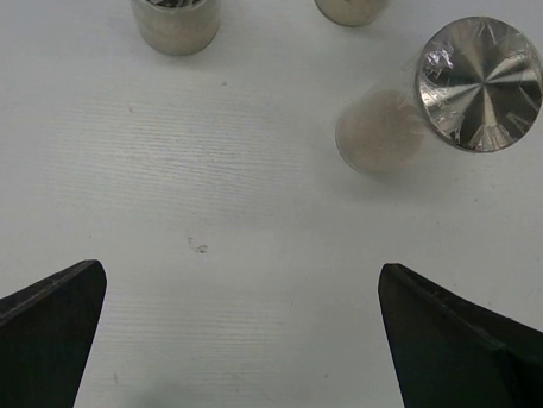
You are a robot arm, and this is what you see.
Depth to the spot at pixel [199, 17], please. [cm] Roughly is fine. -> 30 cm
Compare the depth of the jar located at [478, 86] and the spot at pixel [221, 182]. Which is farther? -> the spot at pixel [221, 182]
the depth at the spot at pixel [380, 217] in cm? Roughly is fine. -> 38 cm
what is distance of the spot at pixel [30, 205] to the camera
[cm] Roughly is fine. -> 34 cm
